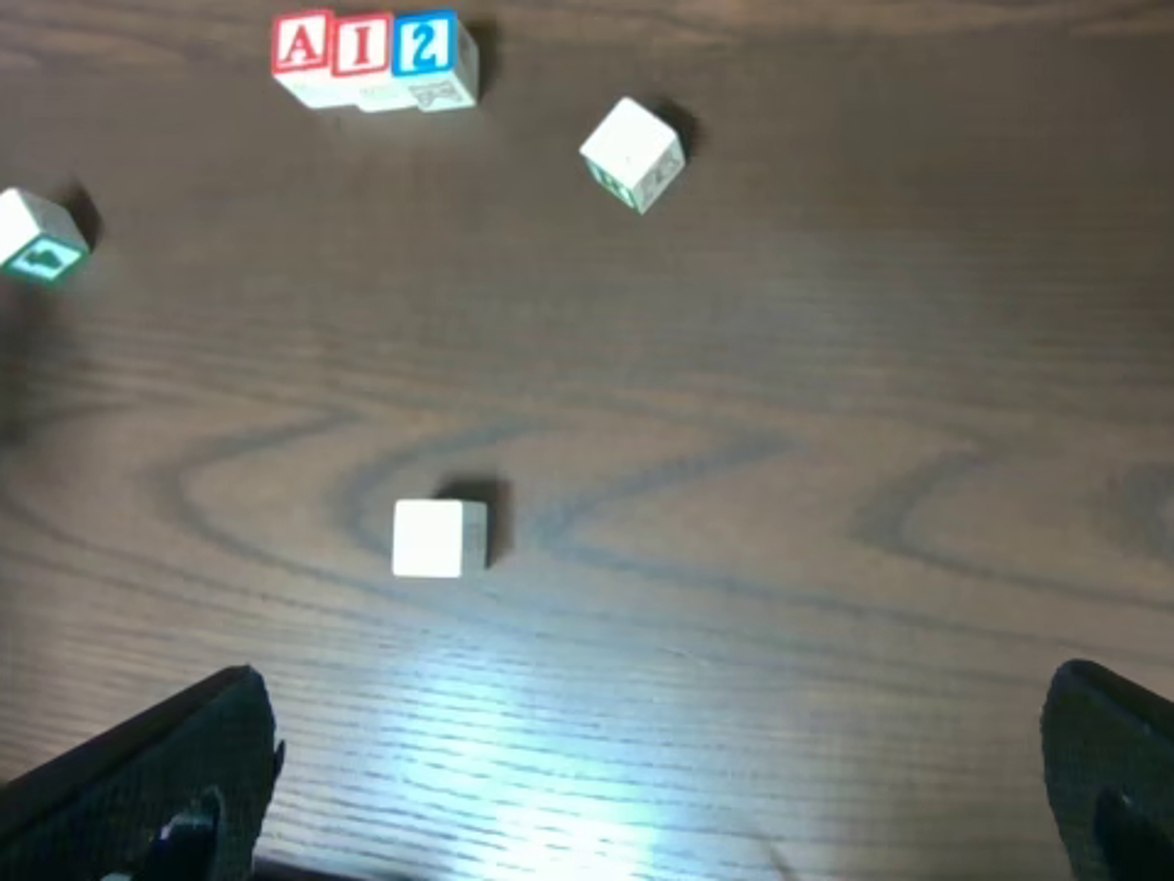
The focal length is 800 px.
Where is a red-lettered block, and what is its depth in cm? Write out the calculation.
Pixel: (319, 81)
Opposite edges: (271, 71), (330, 55)
Apparent size = √((330 − 271)² + (71 − 55)²) = 61 px
Real size ≈ 2.9 cm
Depth = focal length × real size ÷ apparent size = 800 × 2.9 ÷ 61 = 38.0 cm
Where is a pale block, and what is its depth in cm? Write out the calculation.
Pixel: (439, 524)
Opposite edges: (392, 538), (485, 538)
Apparent size = 485 − 392 = 93 px
Real size ≈ 3.8 cm
Depth = focal length × real size ÷ apparent size = 800 × 3.8 ÷ 93 = 32.7 cm
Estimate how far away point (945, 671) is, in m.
0.31
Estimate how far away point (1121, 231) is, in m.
0.32
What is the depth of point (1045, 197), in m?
0.32
